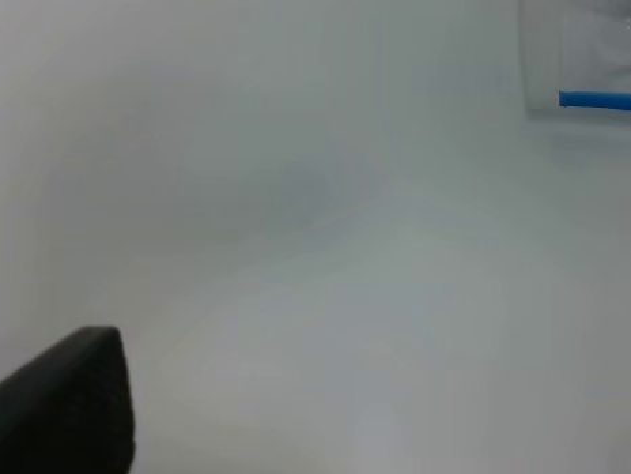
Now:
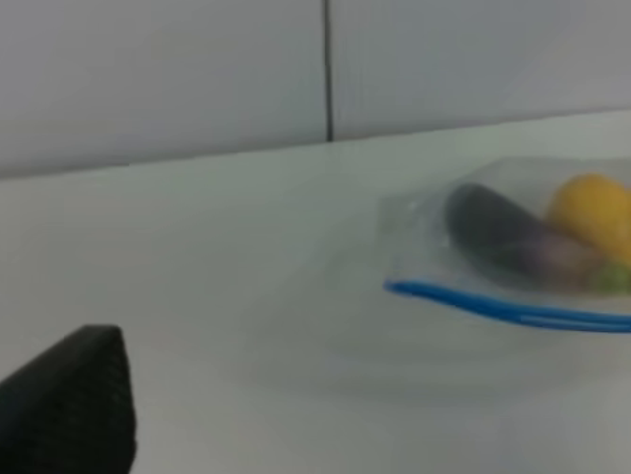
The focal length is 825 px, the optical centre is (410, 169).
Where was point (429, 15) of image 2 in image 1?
out of view
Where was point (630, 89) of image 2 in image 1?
out of view
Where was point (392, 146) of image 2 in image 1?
out of view
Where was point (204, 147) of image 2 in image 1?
out of view
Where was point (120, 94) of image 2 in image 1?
out of view
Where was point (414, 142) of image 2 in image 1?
out of view
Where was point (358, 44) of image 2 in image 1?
out of view
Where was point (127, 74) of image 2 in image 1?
out of view
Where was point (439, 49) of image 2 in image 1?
out of view
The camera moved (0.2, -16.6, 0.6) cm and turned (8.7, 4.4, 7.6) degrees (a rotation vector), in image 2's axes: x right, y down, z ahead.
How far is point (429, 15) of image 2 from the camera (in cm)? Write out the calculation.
Match in image 1: out of view, so can't triangulate
Depth ≈ 60.6 cm
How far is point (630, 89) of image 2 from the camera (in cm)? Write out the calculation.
Match in image 1: out of view, so can't triangulate
Depth ≈ 73.0 cm
